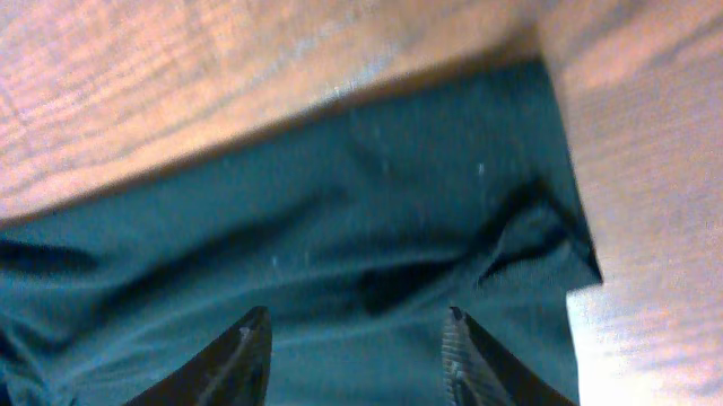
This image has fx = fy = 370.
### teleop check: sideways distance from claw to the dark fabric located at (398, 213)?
It's 2 centimeters to the right.

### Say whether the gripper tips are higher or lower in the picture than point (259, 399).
In the picture, the gripper tips appear higher than point (259, 399).

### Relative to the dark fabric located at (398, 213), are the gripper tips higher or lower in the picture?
In the picture, the gripper tips appear lower than the dark fabric located at (398, 213).

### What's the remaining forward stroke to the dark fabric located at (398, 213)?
10 centimeters in the pointing direction.

